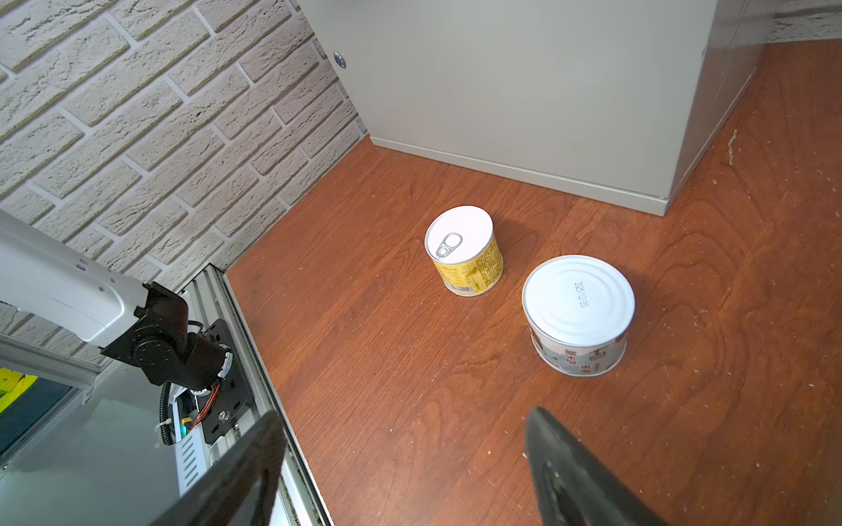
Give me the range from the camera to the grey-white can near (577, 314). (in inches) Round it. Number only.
9
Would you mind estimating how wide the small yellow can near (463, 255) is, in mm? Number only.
67
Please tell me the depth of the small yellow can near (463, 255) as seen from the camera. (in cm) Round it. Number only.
30
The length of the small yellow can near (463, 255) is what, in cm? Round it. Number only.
10
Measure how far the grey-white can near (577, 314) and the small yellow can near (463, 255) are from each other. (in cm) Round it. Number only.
11
